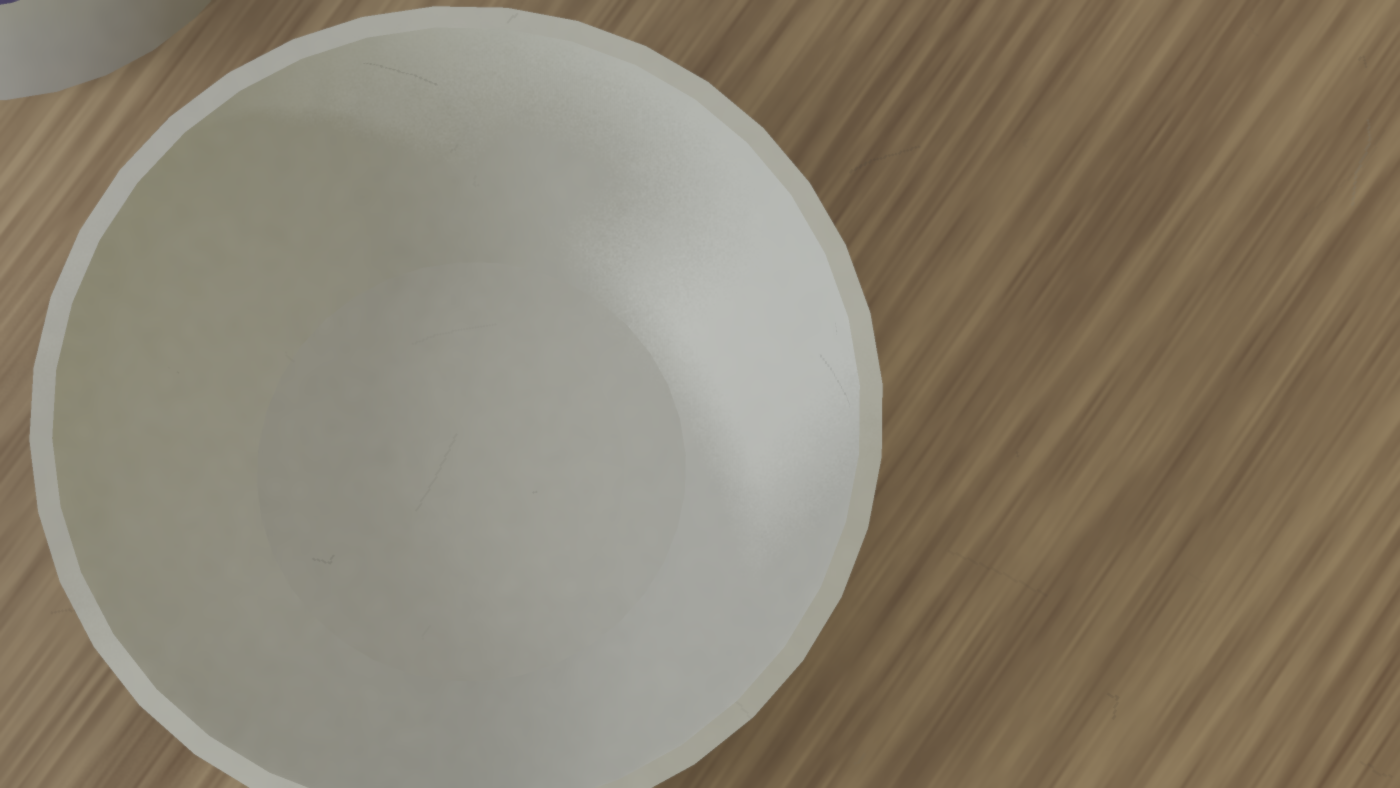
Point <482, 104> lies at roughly 56 cm from the camera.
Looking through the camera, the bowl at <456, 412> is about 57 cm away.
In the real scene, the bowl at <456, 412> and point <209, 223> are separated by 4 cm, point to point.
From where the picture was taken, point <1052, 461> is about 58 cm away.
